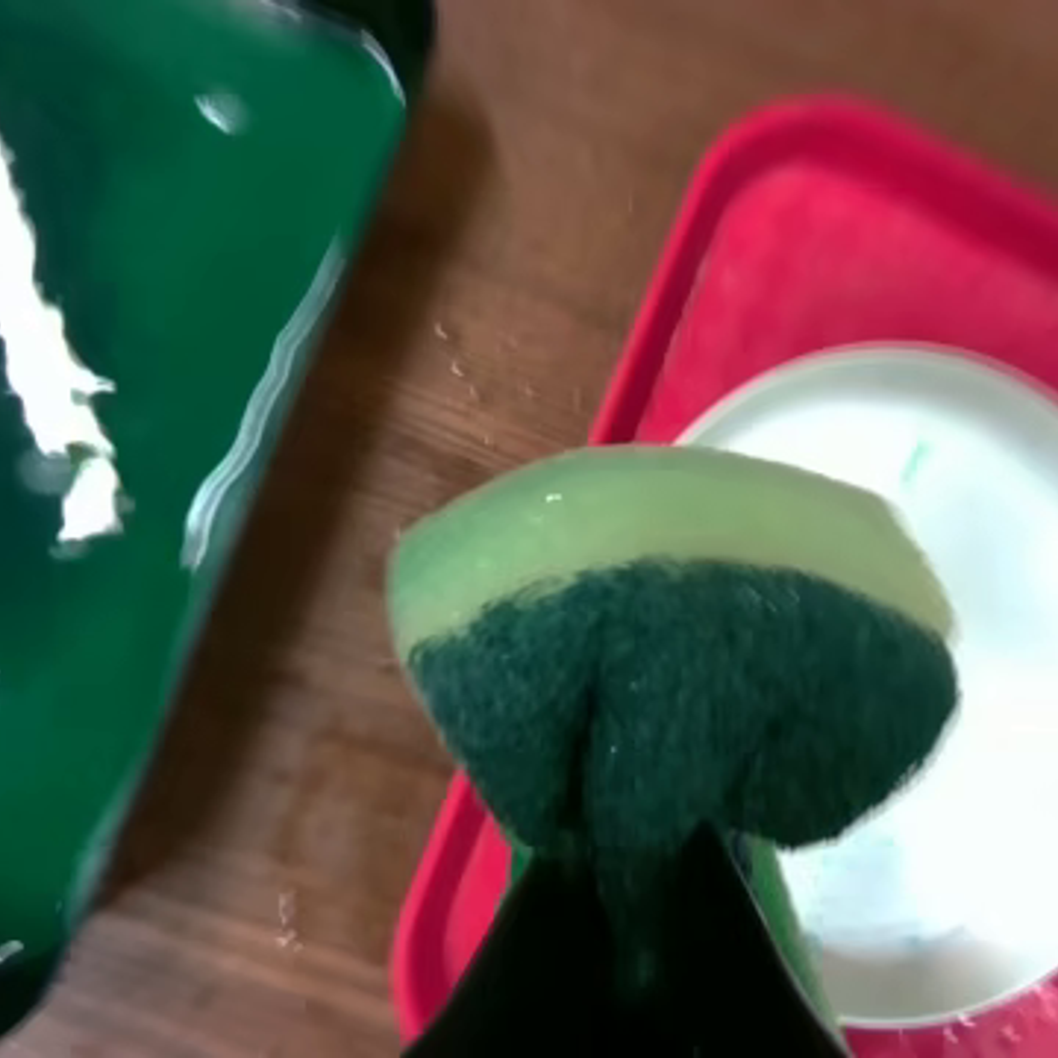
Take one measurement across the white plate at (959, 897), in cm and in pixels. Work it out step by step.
Real span ≈ 19.2 cm
Opposite edges: (893, 347), (1044, 975)
Span in the image = √((1044 − 893)² + (975 − 347)²) = 646 px
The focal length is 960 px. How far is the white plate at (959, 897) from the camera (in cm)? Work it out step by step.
Depth = focal length × real span ÷ span in the image = 960 × 19.2 ÷ 646 = 28.5 cm
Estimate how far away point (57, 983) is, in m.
0.231
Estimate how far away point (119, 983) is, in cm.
23.4
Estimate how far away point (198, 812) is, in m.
0.241
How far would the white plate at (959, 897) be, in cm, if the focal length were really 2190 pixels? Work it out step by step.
Depth = focal length × real span ÷ span in the image = 2190 × 19.2 ÷ 646 = 65.1 cm
